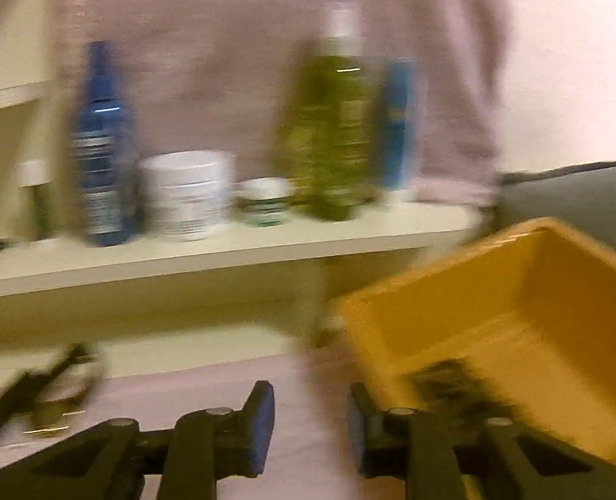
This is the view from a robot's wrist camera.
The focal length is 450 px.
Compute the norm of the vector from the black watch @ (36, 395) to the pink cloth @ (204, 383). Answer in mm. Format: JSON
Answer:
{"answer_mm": 123}
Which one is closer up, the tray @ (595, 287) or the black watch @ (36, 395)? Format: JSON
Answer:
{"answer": "black watch"}
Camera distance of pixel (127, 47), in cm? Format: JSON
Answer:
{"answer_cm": 29.6}
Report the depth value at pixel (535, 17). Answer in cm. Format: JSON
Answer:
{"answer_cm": 43.2}
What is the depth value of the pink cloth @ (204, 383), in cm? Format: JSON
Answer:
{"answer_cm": 31.1}
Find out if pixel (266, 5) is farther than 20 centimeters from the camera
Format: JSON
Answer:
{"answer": true}
